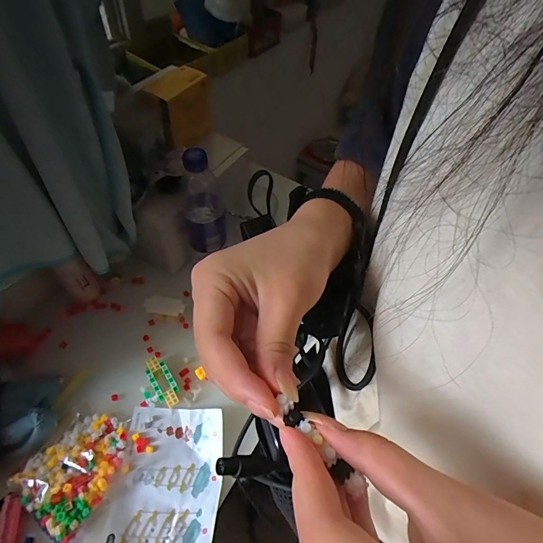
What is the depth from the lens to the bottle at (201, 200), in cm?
51.0
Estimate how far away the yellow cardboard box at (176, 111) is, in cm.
58.8
